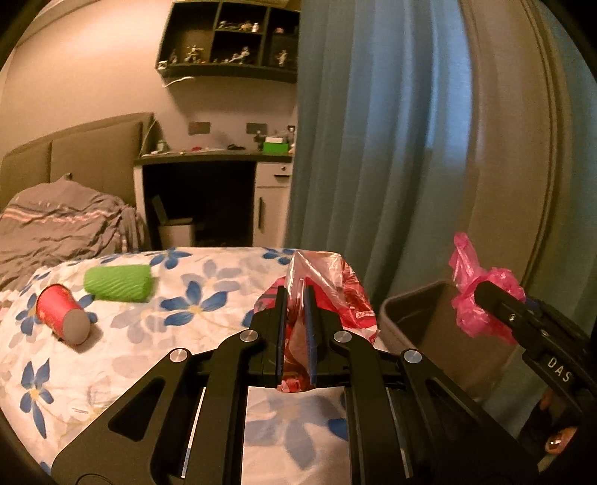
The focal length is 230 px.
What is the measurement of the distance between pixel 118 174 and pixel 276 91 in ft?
4.319

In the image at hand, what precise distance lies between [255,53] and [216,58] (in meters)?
0.277

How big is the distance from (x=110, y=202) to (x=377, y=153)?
1.391 m

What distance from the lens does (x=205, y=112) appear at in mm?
1417

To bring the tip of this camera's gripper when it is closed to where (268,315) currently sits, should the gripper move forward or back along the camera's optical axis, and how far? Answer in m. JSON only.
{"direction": "back", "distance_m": 0.038}

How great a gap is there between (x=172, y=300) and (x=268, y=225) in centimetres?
110.7

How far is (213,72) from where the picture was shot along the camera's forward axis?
4.000 ft

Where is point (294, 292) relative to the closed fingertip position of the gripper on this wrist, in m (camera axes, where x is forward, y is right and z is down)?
(-0.008, 0.000, -0.005)

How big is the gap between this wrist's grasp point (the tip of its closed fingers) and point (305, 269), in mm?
17

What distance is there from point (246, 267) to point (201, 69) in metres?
1.498

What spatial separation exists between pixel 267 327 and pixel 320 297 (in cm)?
4.1

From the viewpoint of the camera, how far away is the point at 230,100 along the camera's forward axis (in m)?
1.447

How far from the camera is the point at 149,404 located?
1.78 inches

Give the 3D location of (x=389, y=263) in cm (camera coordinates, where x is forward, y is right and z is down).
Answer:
(70.7, 31.1, 8.7)

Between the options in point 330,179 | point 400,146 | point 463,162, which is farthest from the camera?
point 330,179

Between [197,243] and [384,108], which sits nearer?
[384,108]

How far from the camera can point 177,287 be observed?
315 mm

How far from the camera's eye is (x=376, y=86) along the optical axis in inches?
22.96

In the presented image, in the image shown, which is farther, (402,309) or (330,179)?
(330,179)

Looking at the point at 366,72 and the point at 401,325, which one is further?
the point at 366,72

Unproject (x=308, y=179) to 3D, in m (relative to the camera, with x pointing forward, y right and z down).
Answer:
(1.108, 0.061, -0.289)

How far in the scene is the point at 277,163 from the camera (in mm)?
1242

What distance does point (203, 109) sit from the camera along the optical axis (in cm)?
140.6

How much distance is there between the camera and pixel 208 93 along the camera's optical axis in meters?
1.354

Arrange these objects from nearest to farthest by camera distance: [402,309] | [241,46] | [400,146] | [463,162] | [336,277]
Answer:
1. [336,277]
2. [402,309]
3. [463,162]
4. [400,146]
5. [241,46]

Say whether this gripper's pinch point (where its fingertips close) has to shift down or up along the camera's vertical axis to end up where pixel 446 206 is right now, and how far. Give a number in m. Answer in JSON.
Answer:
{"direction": "up", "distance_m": 0.116}

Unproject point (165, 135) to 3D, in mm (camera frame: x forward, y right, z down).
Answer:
(1364, -973, -759)
